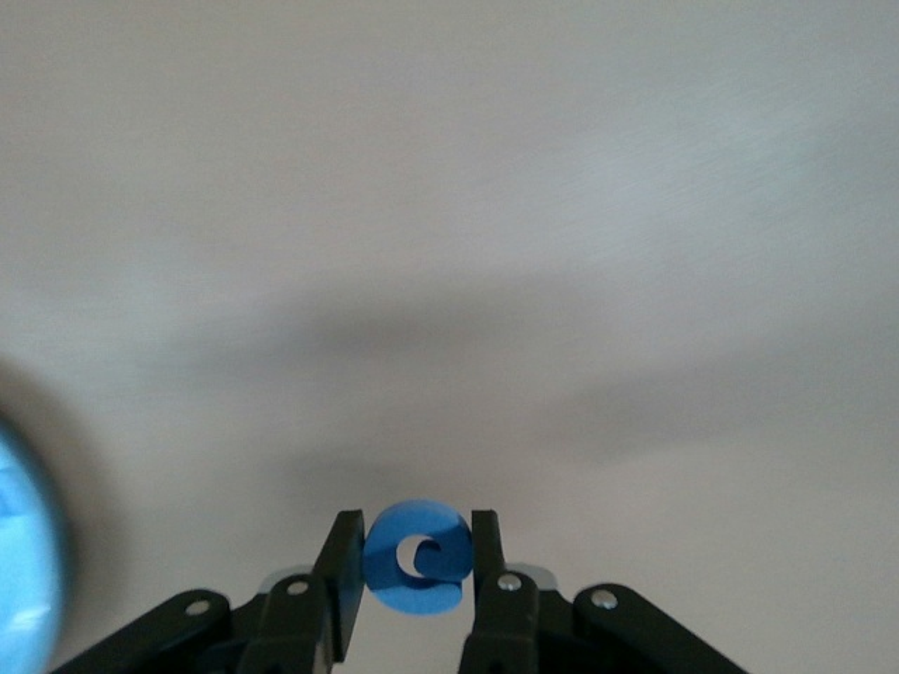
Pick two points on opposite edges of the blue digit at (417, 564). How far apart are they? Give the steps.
Real span ≈ 3.1 cm
Endpoints: (417, 500), (417, 614)
Span in pixels = 614 − 500 = 114 px
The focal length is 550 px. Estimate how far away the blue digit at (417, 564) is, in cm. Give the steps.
Distance from the camera = focal length × real span / span in pixels = 550 × 3.1 / 114 = 15.0 cm
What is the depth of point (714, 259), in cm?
22.2
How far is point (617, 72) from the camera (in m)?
0.215
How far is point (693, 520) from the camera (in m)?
0.238
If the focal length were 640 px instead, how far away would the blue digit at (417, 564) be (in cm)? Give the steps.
Distance from the camera = focal length × real span / span in pixels = 640 × 3.1 / 114 = 17.4 cm
